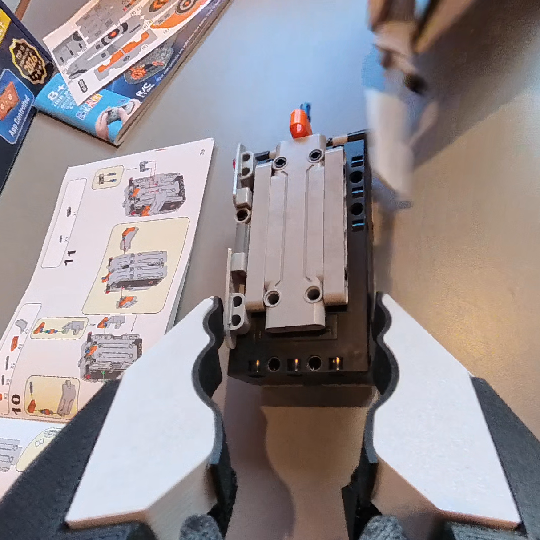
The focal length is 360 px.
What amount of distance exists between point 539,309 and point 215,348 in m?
0.129

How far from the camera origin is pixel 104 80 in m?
0.327

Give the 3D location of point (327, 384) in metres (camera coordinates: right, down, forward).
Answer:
(0.025, 0.051, 0.147)

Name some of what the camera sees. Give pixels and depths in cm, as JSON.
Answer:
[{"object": "grey table", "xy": [497, 319], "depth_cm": 13.9}, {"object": "sticker sheet", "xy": [151, 9], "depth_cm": 35.3}, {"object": "open instruction booklet", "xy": [114, 263], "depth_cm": 23.8}, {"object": "orange pin", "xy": [300, 125], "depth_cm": 17.0}]

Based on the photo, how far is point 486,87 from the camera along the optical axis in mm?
193

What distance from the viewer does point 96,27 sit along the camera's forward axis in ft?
1.236

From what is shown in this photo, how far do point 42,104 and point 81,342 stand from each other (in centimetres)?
23.7

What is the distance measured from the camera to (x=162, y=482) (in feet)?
0.207

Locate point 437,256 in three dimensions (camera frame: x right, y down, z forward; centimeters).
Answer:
(7.8, -0.5, 16.2)

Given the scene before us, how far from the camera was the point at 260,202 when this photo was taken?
0.529 feet

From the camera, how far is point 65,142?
12.73 inches

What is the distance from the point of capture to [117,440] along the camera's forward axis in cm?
7.3

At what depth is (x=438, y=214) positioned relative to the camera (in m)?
0.171

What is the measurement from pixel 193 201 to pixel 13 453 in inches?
6.67

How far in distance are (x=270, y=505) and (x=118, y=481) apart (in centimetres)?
10.1
